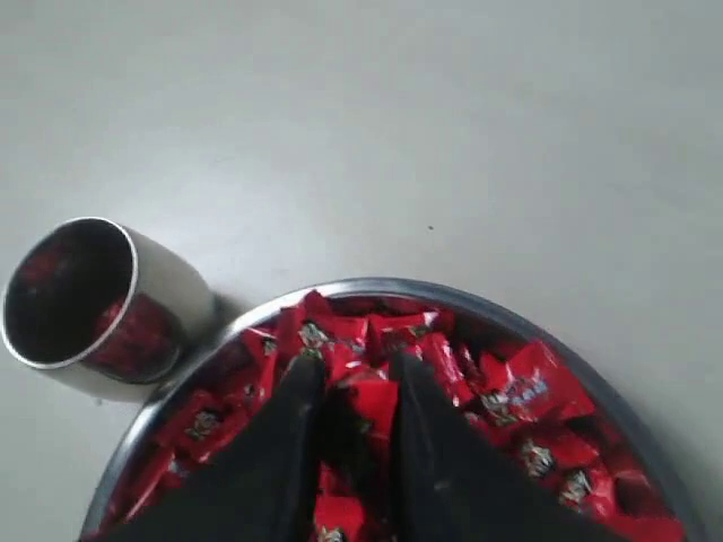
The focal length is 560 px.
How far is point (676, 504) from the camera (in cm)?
17.4
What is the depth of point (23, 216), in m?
0.37
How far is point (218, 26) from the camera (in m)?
0.39
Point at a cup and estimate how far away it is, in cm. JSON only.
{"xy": [104, 307], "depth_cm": 27.5}
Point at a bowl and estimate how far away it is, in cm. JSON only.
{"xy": [205, 367], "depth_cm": 24.7}
